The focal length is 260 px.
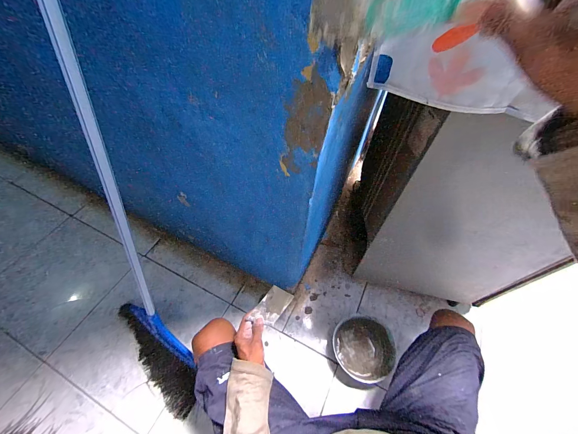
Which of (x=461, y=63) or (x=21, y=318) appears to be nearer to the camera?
(x=461, y=63)

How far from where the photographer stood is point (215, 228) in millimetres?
984

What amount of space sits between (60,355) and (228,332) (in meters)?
0.650

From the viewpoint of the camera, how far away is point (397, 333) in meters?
0.852

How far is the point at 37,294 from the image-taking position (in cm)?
91.3

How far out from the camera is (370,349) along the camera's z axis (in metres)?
0.828

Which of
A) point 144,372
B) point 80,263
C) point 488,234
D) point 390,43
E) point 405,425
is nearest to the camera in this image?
point 390,43

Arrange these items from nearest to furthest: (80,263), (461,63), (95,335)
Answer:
1. (461,63)
2. (95,335)
3. (80,263)

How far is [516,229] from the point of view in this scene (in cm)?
61.7

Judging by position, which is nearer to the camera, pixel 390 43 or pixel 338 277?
pixel 390 43

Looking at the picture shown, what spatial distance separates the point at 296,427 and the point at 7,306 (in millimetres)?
1069

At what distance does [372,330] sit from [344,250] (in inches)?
12.02

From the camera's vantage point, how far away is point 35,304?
906 mm

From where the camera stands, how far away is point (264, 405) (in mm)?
492

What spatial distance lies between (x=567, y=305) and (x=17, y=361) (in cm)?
152.8

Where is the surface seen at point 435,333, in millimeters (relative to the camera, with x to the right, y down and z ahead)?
(360, 286, 633)

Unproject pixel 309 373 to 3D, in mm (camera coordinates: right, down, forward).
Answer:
(63, 489, 802)

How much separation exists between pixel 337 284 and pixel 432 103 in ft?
2.434

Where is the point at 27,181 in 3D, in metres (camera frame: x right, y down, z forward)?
(-1.113, -0.152, 1.090)

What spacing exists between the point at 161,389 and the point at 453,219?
1.005 m

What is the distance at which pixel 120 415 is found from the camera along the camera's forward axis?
2.402ft

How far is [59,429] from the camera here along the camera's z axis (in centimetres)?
71.5

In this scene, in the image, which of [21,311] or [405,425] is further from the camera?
[21,311]
